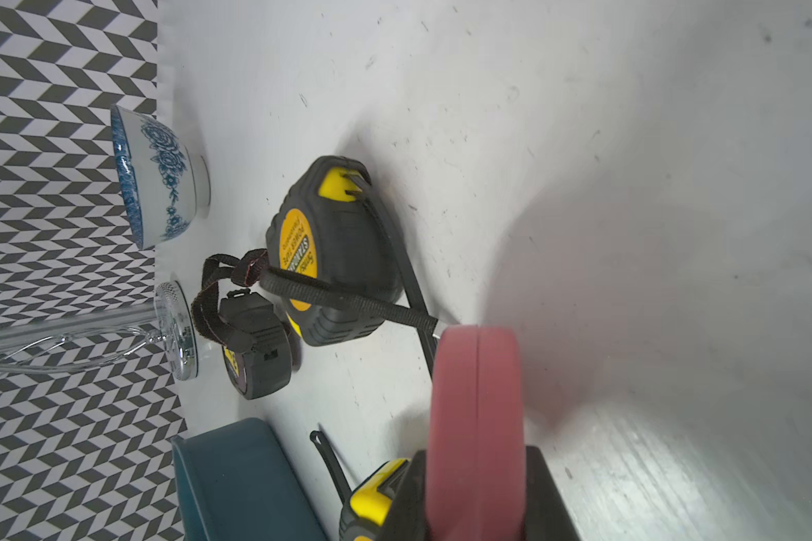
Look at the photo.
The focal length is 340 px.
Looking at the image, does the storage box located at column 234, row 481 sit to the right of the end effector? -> no
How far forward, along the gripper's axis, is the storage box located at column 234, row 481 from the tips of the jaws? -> Still 10.2cm.
